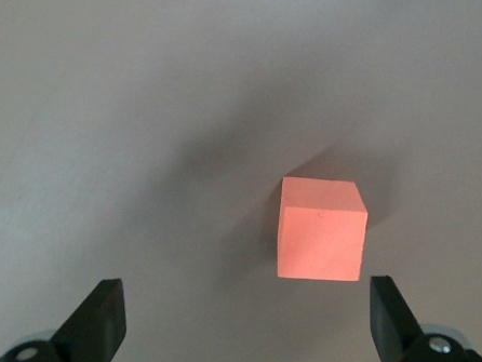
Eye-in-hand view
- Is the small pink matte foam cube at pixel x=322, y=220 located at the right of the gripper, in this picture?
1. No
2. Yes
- 2. Yes
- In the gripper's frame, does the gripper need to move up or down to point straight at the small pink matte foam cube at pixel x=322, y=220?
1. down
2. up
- 1. down
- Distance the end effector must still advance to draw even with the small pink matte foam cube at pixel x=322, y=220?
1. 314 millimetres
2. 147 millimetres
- 2. 147 millimetres
